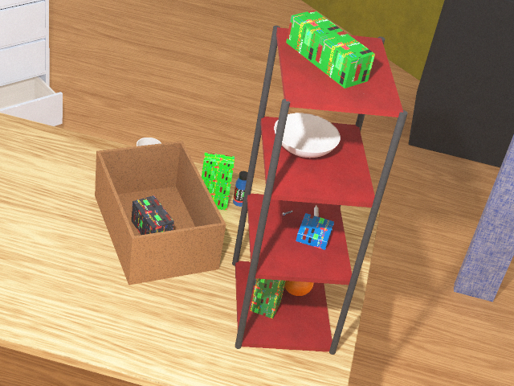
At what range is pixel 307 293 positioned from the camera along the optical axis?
7.982 feet

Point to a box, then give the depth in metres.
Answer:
(150, 216), 2.518 metres

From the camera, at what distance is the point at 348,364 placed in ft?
7.58

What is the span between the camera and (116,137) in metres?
3.95

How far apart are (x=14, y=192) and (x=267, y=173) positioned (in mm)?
948

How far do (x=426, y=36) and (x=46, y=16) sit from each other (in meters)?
2.01

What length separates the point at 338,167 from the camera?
82.57 inches

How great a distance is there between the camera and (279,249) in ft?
7.28

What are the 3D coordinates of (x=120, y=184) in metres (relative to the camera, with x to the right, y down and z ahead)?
(-0.409, -0.025, 2.671)

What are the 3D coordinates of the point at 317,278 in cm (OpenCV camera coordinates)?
(14.6, 20.7, 215.9)

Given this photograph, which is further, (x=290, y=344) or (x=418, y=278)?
(x=418, y=278)

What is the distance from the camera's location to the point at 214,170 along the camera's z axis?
2.61 meters

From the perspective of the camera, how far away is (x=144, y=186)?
271.2cm

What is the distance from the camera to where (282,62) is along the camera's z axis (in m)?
1.94

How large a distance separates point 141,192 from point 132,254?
1.324 ft

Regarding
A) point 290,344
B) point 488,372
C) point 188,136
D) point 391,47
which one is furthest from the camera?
point 391,47

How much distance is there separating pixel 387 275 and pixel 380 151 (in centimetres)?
82.8

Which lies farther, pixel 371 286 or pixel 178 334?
pixel 371 286
